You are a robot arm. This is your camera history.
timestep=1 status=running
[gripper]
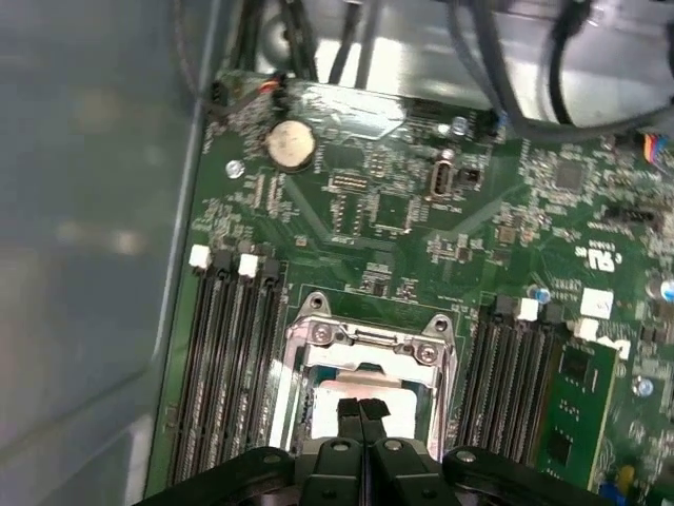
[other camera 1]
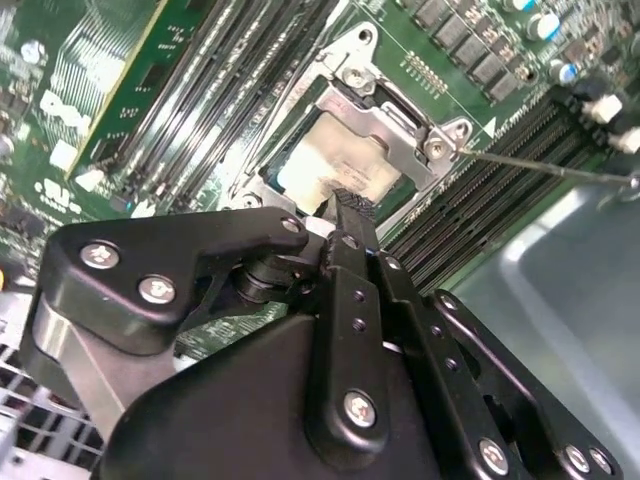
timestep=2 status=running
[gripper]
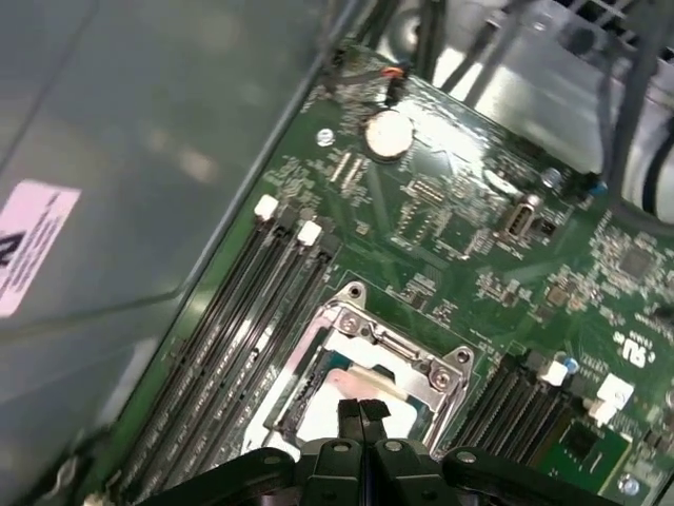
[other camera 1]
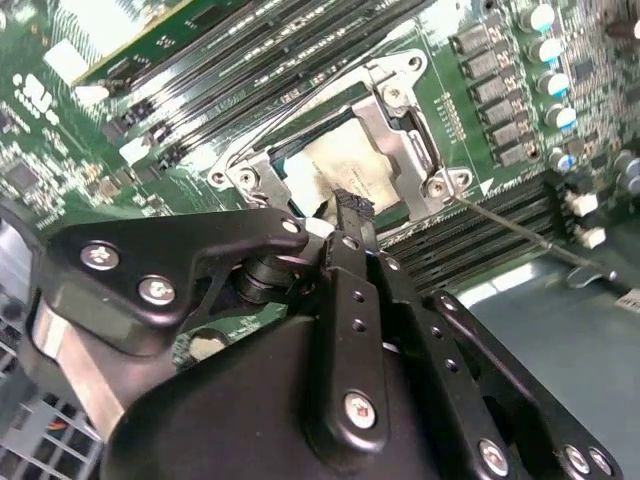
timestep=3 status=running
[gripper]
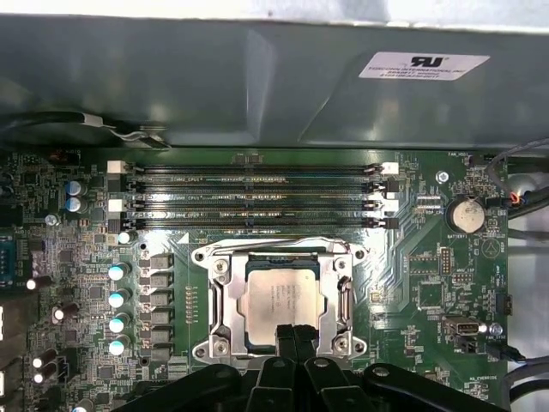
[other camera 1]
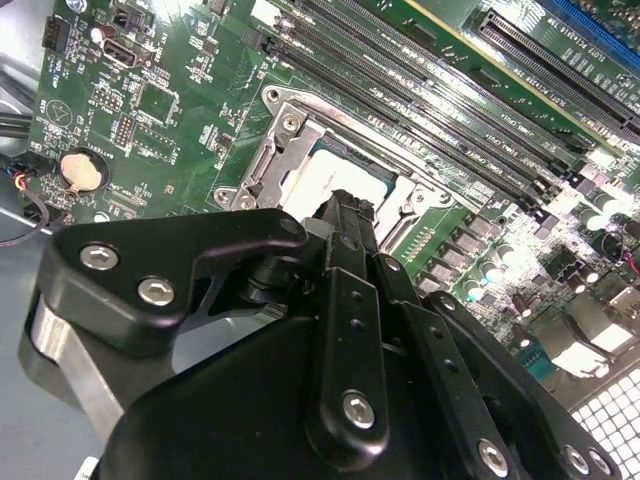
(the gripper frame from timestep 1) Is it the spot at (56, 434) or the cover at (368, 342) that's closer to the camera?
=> It looks like the spot at (56, 434) is nearer.
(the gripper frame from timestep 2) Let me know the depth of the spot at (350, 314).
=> Roughly 18.0 cm.
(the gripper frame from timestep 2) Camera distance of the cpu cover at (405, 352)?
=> Looks like 18.1 cm.
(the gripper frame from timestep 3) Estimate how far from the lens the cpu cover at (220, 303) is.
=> It's about 19.3 cm away.
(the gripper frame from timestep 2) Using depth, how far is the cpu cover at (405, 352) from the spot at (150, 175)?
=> ~12.4 cm
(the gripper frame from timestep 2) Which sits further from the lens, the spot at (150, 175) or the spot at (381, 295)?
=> The spot at (381, 295) is farther.
